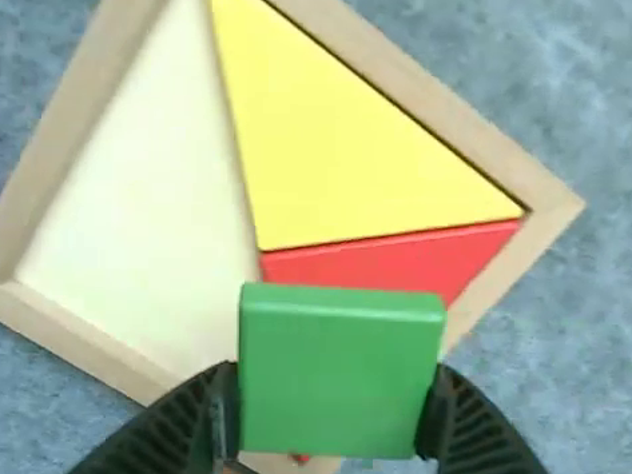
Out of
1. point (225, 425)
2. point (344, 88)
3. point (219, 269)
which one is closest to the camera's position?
point (225, 425)

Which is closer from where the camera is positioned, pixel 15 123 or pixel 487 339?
pixel 15 123

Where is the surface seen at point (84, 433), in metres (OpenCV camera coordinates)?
(-0.073, 0.062, 0.184)

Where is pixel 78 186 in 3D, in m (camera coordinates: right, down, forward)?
(-0.062, -0.013, 0.156)

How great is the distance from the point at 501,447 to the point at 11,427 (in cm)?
15.5

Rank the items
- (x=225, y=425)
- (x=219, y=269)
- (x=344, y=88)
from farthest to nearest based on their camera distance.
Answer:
(x=219, y=269)
(x=344, y=88)
(x=225, y=425)

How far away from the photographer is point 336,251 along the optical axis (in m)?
0.155

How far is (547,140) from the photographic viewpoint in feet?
0.513

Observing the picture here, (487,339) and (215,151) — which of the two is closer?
(215,151)

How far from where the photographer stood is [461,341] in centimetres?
17.5

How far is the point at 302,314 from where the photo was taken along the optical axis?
0.111 meters

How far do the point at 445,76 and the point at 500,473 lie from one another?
96 millimetres

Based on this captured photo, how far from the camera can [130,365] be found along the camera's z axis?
0.168 meters

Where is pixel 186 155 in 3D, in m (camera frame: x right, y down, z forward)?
(-0.033, -0.021, 0.153)

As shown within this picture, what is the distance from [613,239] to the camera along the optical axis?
0.541ft

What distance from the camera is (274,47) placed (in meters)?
0.139

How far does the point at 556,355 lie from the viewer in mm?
177

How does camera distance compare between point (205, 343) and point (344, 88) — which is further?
point (205, 343)

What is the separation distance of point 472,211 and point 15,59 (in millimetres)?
118

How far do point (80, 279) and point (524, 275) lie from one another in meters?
0.122

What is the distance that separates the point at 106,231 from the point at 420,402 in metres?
0.094

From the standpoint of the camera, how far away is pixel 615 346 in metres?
0.176

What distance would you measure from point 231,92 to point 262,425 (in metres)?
0.076
